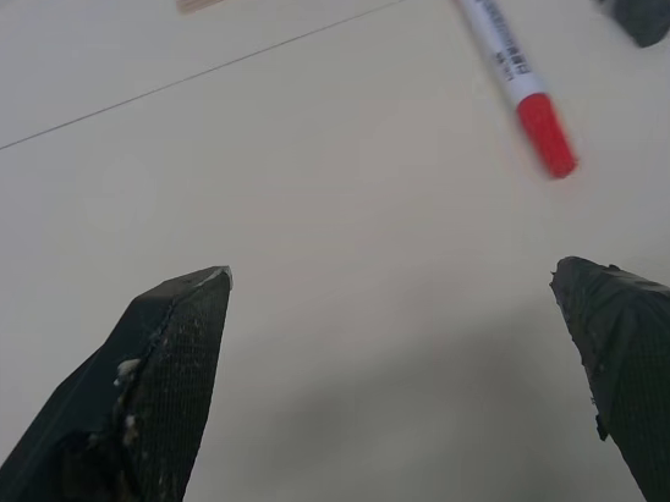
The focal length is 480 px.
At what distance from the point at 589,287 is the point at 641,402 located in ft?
0.071

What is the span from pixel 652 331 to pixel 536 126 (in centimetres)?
12.2

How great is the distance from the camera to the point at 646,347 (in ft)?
0.230

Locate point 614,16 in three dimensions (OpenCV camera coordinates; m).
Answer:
(0.120, -0.101, 0.200)

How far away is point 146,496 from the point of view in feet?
0.213

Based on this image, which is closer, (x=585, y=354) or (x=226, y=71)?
(x=585, y=354)

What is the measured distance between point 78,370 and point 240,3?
272mm

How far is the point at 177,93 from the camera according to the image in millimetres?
254

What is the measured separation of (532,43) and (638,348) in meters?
0.179

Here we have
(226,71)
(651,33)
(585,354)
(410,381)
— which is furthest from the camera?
(226,71)

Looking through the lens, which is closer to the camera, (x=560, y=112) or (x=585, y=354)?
(x=585, y=354)

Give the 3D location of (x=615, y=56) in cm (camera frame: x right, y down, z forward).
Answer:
(11.6, -8.1, 19.4)

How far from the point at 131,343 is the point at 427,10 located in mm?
228

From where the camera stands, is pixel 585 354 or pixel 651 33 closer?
pixel 585 354

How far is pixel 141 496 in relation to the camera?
6.4cm

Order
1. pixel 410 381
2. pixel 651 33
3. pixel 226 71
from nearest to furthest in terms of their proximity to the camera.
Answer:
pixel 410 381
pixel 651 33
pixel 226 71

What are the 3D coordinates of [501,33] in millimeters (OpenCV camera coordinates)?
(71, -93, 201)

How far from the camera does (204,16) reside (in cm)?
28.6

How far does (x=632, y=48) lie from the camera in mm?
194

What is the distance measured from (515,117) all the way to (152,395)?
0.174 m

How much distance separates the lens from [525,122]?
17.8cm

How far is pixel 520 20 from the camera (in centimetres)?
21.8

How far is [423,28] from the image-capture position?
23.2 centimetres
